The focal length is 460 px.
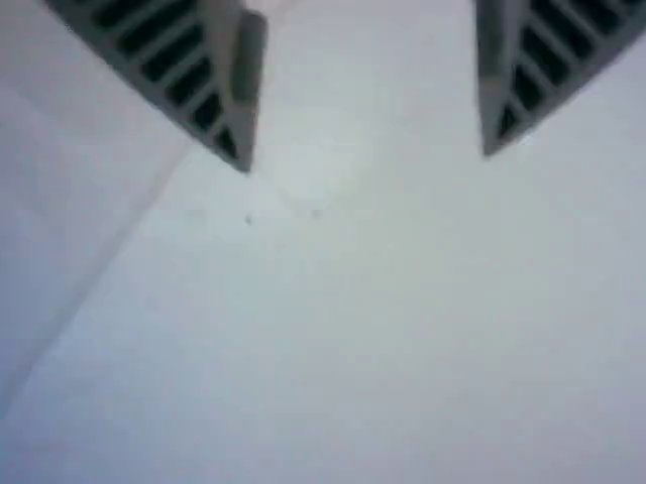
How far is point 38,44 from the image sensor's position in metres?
0.19

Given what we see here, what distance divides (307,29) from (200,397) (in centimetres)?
16.9

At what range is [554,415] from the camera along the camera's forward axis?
8.60 inches

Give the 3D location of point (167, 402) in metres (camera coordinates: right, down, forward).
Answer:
(-0.067, 0.077, 0.212)

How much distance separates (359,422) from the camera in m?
0.22

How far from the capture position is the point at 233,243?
20.3 cm

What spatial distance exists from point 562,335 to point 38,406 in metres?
0.24

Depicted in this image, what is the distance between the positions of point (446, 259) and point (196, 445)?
144mm

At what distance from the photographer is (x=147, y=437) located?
0.703 ft

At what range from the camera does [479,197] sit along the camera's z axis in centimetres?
20.3

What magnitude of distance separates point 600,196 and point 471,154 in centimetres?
6.1

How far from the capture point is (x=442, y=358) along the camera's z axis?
0.700 feet

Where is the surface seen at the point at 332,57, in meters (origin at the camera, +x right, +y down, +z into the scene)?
(0.009, -0.075, 0.193)

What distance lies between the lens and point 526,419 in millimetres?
218

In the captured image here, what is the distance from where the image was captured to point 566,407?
218mm

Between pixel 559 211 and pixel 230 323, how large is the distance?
156mm

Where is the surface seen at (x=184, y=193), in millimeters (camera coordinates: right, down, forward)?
(-55, -19, 199)

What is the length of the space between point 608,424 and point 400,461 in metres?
0.10
